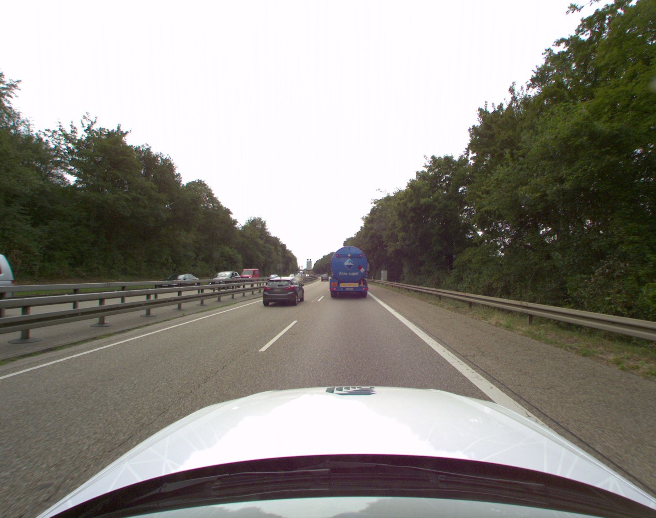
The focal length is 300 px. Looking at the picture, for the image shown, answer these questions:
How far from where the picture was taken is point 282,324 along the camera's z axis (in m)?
9.42

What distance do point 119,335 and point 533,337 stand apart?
10.4 metres

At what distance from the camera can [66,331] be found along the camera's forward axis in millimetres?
8032

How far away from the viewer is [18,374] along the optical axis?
492 centimetres

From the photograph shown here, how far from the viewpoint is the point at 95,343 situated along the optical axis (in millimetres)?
7164

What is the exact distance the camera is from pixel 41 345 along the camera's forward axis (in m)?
6.70

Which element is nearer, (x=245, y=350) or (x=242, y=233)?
(x=245, y=350)

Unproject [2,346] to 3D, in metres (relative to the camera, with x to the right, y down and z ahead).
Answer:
(-6.68, 1.79, 6.51)

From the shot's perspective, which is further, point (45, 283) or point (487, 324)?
point (45, 283)

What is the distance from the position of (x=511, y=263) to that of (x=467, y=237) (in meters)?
12.6

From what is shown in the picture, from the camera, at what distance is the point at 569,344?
5610 millimetres

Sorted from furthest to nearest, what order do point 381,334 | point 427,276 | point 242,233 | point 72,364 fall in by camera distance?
1. point 242,233
2. point 427,276
3. point 381,334
4. point 72,364

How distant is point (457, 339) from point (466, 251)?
615 inches

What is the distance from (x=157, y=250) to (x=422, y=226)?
3608 centimetres

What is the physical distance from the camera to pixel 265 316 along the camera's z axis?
11224mm

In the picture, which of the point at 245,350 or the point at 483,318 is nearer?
the point at 245,350

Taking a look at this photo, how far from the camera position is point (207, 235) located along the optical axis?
5478 cm

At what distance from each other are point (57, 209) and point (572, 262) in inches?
1522

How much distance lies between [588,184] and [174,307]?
16.5 m

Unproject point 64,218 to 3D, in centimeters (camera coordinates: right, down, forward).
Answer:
(-2416, -359, 2939)

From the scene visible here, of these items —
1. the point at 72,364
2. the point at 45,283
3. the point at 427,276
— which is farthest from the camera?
the point at 427,276

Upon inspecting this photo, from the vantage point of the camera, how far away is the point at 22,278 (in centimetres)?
1019

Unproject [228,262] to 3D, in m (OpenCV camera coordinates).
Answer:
(-20.96, 0.82, 65.15)
